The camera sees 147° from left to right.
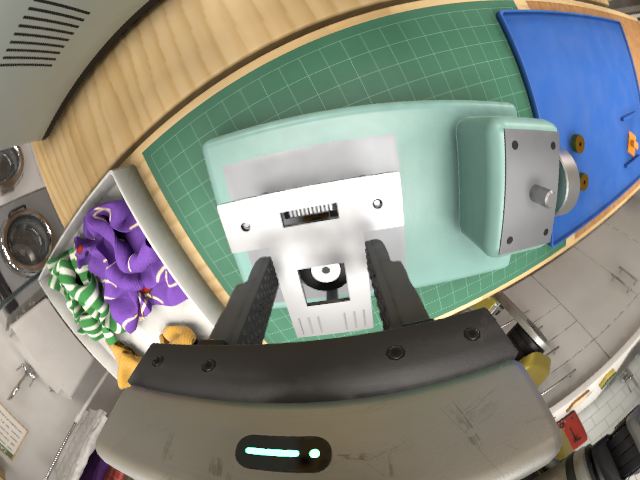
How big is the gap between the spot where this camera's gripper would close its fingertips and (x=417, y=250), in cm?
10.2

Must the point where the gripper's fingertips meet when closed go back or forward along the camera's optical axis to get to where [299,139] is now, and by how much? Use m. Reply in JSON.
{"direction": "forward", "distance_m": 0.021}

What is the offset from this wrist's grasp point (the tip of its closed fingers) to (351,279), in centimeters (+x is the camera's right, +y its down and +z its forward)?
(1.9, 1.1, 0.0)

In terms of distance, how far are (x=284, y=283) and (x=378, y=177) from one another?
3.36 inches

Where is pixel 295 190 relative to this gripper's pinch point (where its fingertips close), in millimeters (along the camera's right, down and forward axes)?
(-13, -40, -21)

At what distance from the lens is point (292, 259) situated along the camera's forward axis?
147 millimetres

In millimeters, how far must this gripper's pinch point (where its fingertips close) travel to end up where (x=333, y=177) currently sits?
70

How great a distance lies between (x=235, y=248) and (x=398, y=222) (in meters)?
0.098

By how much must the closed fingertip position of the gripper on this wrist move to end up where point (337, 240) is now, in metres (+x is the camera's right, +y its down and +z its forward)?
(0.010, -0.014, -0.010)

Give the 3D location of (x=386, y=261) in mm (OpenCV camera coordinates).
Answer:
(32, 10, 117)

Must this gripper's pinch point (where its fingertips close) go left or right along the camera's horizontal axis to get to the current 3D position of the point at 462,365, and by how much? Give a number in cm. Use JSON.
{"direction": "right", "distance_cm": 3.2}

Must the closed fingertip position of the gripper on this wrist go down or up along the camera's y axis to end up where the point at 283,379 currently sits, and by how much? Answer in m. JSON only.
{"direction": "down", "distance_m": 0.020}

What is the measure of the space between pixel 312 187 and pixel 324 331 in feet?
0.335

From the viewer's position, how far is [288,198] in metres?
0.133

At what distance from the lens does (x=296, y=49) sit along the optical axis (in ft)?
0.573

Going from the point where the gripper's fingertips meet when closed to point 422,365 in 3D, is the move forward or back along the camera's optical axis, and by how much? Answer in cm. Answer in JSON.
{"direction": "back", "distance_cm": 10.4}

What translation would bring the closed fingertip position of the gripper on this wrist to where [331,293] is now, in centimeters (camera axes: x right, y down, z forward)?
(0.9, 2.9, 4.5)

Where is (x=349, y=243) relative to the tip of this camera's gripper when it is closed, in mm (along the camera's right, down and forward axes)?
(17, -12, -10)

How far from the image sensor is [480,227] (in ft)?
0.494

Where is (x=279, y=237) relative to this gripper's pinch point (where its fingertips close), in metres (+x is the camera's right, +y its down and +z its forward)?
(-0.023, -0.015, -0.010)
